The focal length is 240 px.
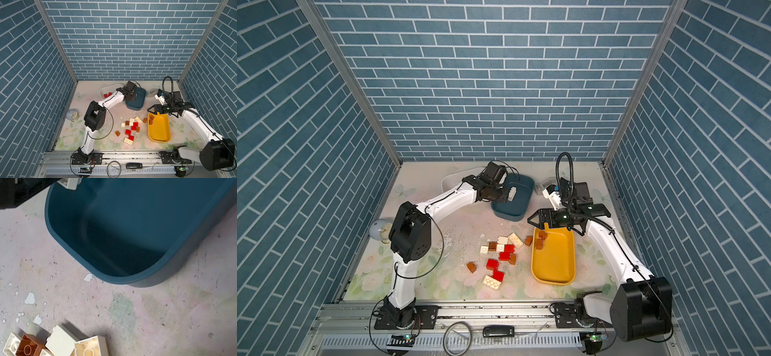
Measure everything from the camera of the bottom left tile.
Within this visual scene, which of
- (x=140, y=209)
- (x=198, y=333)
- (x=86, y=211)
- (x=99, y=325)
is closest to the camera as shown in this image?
(x=198, y=333)

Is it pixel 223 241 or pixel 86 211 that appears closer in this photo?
pixel 223 241

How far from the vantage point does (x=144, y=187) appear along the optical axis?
310mm

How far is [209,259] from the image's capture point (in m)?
0.26

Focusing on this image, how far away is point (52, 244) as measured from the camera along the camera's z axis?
348 mm

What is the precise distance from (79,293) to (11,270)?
0.457 feet

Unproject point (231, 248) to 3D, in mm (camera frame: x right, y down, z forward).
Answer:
(97, -12, 259)

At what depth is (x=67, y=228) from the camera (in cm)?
29.6

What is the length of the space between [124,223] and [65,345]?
15.1 cm

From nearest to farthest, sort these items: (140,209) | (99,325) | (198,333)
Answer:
1. (198,333)
2. (99,325)
3. (140,209)

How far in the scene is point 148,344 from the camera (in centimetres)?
25.6

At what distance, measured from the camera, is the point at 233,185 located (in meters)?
0.21

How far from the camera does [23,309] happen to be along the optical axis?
1.102 ft

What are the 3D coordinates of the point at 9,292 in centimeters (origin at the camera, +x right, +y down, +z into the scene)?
(-17.4, 3.6, 35.9)

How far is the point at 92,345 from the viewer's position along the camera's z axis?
0.27 meters

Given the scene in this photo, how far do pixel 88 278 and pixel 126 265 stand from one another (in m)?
0.05

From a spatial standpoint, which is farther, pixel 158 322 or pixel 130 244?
pixel 130 244

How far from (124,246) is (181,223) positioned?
60mm

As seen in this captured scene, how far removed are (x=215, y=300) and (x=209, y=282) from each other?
17 mm

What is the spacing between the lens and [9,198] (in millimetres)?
148

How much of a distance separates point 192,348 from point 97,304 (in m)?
0.11

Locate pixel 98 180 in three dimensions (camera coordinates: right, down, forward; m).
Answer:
(-0.028, -0.096, 0.322)

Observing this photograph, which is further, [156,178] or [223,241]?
[156,178]
